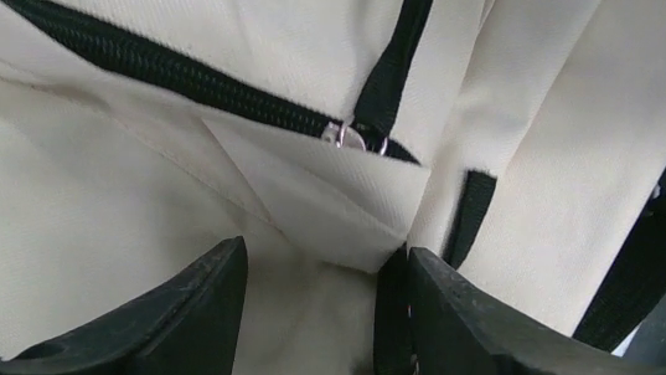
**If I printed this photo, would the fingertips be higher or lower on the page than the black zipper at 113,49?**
lower

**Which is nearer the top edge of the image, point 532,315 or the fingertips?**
the fingertips

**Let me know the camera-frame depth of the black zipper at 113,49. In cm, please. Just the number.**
11.8

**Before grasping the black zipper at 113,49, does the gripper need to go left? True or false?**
true

